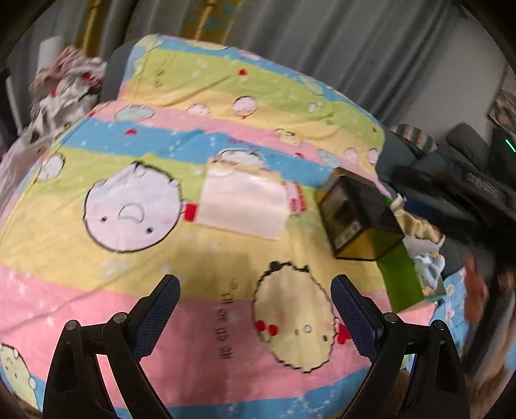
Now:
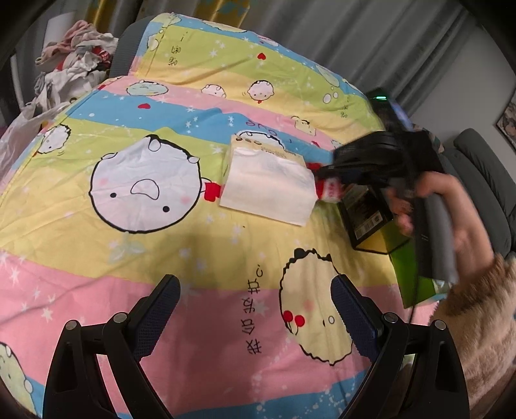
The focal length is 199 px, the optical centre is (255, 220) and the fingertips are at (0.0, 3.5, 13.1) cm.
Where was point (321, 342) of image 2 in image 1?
[294, 350]
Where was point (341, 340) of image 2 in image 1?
[318, 348]
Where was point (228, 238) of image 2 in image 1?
[205, 255]
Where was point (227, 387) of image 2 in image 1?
[201, 388]
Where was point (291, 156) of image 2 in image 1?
[266, 174]
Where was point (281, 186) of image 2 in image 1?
[254, 204]
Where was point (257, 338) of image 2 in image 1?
[230, 345]
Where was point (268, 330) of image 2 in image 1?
[241, 338]
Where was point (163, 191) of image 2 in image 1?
[147, 213]
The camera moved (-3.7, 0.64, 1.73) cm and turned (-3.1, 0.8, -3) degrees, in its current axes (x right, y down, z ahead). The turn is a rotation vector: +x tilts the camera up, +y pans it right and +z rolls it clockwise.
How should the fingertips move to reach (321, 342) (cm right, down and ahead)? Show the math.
Same point in image 1: (294, 350)
Lens distortion: too large to triangulate
Depth ≈ 18.2 cm
Right of the camera ≈ 7.3 cm
Down from the camera ≈ 13.5 cm
Offset = (right, down, depth) - fingertips = (7.3, 13.5, 18.2) - (0.0, 3.5, 13.1) = (7.3, 10.0, 5.1) cm
Would closing now pinch that exact spot? no
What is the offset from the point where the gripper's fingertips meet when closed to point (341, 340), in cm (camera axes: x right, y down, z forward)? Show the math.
Same point in image 1: (318, 348)
Lens distortion: too large to triangulate
Depth ≈ 19.1 cm
Right of the camera ≈ 10.3 cm
Down from the camera ≈ 14.4 cm
Offset = (right, down, depth) - fingertips = (10.3, 14.4, 19.1) - (0.0, 3.5, 13.1) = (10.3, 10.9, 6.0) cm
Would closing now pinch that exact spot? no
